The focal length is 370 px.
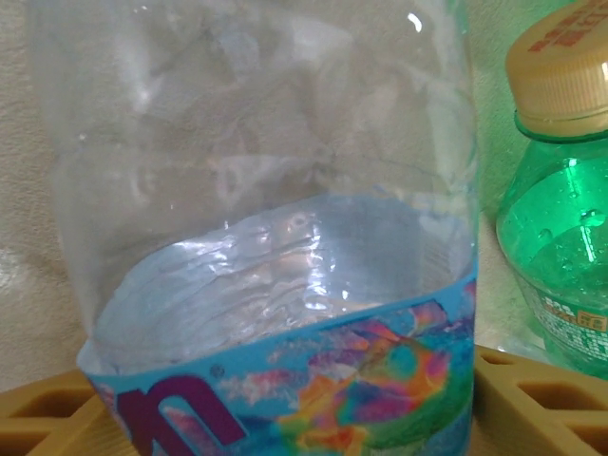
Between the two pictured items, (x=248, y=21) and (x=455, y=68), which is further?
(x=455, y=68)

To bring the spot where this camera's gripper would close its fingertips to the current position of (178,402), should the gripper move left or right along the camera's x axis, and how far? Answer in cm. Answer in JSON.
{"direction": "left", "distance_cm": 1.9}

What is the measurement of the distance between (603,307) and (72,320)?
0.438 feet

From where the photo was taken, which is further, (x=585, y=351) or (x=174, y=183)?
(x=585, y=351)

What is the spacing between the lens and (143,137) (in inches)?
3.14

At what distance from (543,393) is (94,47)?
110 millimetres

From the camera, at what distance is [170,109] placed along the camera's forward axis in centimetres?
8.0

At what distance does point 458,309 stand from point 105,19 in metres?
0.083

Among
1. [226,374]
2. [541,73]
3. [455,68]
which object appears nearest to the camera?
[226,374]

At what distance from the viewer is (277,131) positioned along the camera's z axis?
3.57 inches

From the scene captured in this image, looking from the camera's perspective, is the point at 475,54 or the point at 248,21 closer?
the point at 248,21

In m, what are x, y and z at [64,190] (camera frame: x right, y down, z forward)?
(-0.050, -0.007, 0.077)

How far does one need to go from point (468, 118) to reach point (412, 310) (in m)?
0.079

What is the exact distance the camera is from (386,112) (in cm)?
10.1

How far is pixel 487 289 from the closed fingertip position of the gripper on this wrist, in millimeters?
91

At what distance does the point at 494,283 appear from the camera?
146 millimetres

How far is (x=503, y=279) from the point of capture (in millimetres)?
148

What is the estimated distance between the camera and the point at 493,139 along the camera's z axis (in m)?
0.119

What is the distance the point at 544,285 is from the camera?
10.8 cm

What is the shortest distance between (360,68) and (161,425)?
0.286ft

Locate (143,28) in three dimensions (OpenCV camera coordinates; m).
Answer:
(-0.031, -0.039, 0.073)

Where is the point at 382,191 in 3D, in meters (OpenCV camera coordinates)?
(0.024, -0.010, 0.108)

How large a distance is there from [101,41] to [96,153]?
22 millimetres

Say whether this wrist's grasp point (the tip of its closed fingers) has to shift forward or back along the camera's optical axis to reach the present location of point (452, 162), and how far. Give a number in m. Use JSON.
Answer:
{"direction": "forward", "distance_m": 0.022}

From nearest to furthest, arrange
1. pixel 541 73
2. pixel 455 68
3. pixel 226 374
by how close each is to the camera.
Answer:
pixel 226 374 < pixel 541 73 < pixel 455 68

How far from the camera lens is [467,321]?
62mm

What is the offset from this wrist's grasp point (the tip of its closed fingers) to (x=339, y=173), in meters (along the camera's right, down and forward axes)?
(0.010, -0.049, 0.008)
